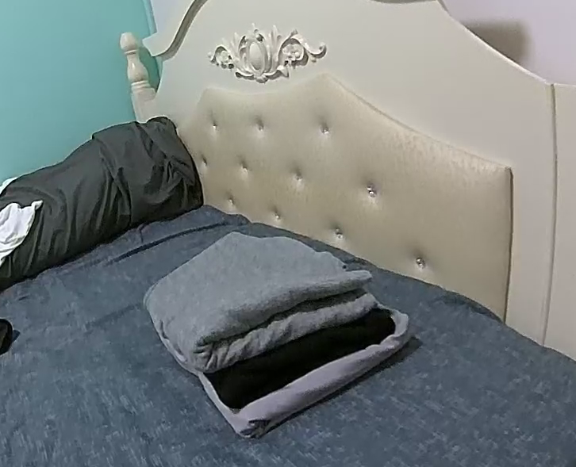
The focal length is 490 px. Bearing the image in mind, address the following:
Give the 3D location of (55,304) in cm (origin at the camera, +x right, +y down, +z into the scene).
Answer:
(-51.5, 14.1, 98.8)

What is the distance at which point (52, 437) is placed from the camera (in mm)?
568

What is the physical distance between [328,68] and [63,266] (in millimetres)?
845

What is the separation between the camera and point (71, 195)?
1.207 m

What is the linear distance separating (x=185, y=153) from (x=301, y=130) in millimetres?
493

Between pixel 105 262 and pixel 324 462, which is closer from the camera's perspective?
pixel 324 462

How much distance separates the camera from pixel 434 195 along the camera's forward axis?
0.697 meters

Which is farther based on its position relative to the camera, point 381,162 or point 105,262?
point 105,262

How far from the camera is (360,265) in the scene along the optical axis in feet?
2.730

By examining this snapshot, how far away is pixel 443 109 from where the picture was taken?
654 millimetres

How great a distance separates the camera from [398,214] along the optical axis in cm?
77.0

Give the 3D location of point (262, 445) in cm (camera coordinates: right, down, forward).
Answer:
(-2.5, 22.9, 49.3)

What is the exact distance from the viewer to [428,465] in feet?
1.372

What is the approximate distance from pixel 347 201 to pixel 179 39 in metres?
0.663

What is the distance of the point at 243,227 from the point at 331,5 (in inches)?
22.51

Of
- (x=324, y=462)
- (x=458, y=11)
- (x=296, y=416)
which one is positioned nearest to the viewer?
(x=324, y=462)

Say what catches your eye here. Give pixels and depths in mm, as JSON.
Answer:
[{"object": "dark grey rolled duvet", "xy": [97, 197], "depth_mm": 1222}, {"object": "cream tufted headboard", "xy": [374, 134], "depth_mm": 763}]

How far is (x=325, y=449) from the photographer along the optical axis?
46.6cm
